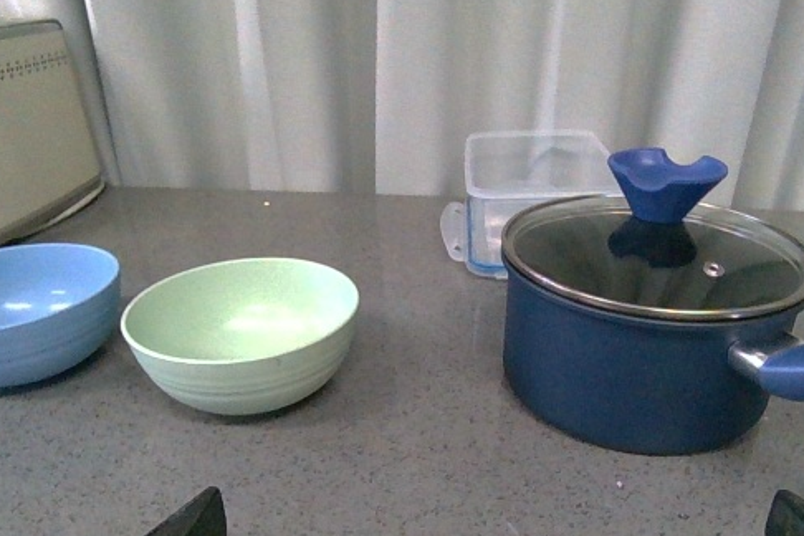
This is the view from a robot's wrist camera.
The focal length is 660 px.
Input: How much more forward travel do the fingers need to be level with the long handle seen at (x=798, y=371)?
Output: 162 millimetres
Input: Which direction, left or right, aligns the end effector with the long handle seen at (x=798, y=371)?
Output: right
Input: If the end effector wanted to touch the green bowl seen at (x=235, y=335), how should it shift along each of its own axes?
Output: left: 135 millimetres, then down: 132 millimetres, then forward: 303 millimetres
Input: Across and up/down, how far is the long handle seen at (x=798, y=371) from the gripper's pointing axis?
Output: right: 147 millimetres, then down: 73 millimetres
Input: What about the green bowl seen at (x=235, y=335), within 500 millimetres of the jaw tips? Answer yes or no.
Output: yes
